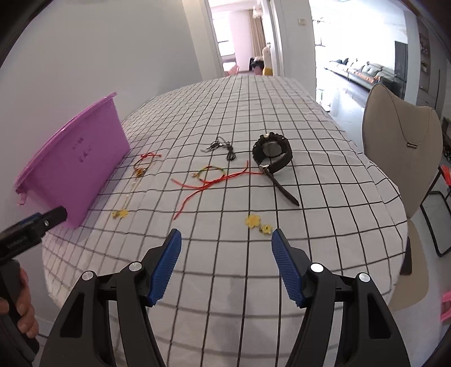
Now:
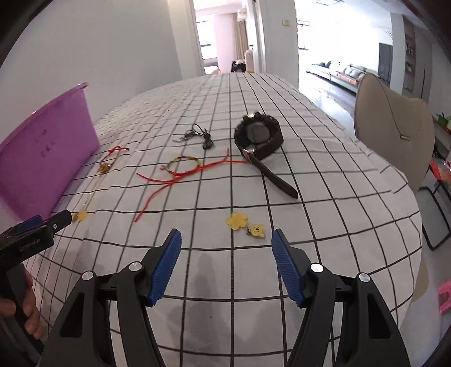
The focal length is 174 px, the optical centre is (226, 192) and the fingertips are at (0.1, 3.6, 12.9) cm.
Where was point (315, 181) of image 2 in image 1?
[315, 191]
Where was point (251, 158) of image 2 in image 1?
[265, 172]
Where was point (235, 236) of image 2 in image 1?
[251, 233]
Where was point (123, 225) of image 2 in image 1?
[164, 222]
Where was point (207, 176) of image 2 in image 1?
[231, 185]
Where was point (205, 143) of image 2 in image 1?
[229, 155]
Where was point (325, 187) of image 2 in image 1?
[323, 197]
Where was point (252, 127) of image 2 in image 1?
[267, 145]
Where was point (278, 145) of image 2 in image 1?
[288, 160]
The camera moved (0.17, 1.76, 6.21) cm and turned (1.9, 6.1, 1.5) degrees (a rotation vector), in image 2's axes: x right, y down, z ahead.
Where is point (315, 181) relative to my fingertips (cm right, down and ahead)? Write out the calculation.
Same point in image 1: (315, 191)
Lens distortion: too large to triangulate
Estimated depth ≈ 19.3 cm
Right of the camera ≈ 11.0 cm
Down from the camera ≈ -1.5 cm
Offset = (right, down, depth) − fingertips = (11.0, -1.5, 19.3) − (0.1, 3.6, 12.9) = (10.9, -5.1, 6.4) cm
If I closed now, would that point be between the fingertips? no
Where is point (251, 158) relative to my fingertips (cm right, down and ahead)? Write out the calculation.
Same point in image 1: (265, 172)
Lens distortion: small
Without the rotation = (265, 172) rotated by (-1.9, -6.1, -1.5) degrees = (245, 177)
Parallax in y = 177 − 158 = 19 px
Pixels from centre = 177 − 192 = -15 px
Depth = (focal length × move down − pixels from centre × move ahead) / parallax = (174 × 1.76 − (-15) × 6.21) / 19 = (306.24 − (-93.15)) / 19 = 399.39 / 19 = 21.0 cm
Right of the camera = (x − centre x) × depth / focal length = (251 − 226) × 21.0 / 174 = 3.0 cm
Down from the camera = (y − centre y) × depth / focal length = (158 − 192) × 21.0 / 174 = -4.1 cm
Offset = (right, down, depth) − fingertips = (3.0, -4.1, 21.0) − (0.1, 3.6, 12.9) = (2.9, -7.7, 8.1) cm
If I closed now, would that point be between the fingertips? no
